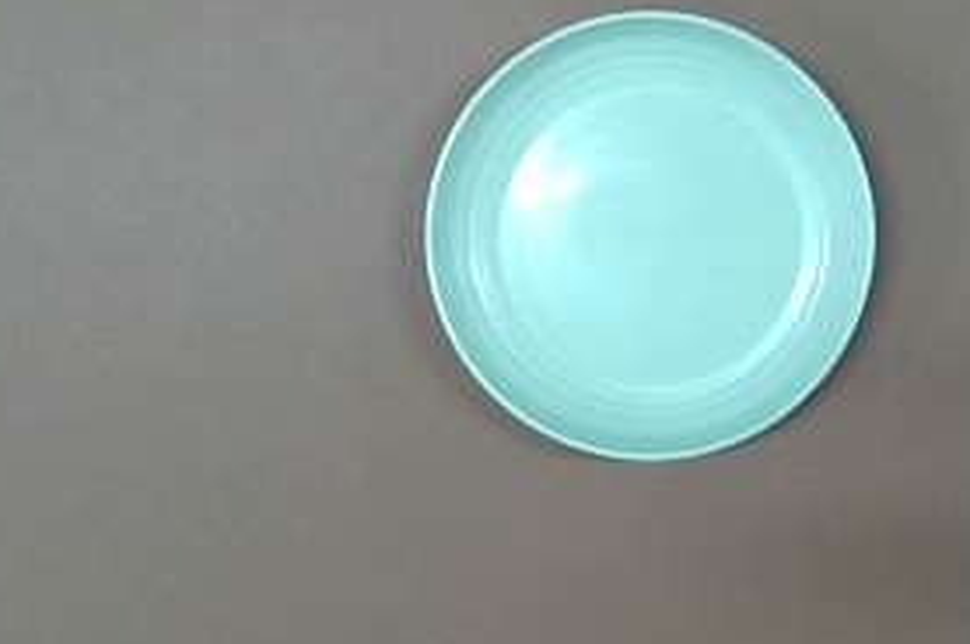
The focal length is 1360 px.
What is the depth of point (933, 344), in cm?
63.0
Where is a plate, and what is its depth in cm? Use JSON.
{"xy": [649, 197], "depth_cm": 62.2}
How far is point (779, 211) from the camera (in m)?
0.620
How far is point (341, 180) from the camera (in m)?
0.630
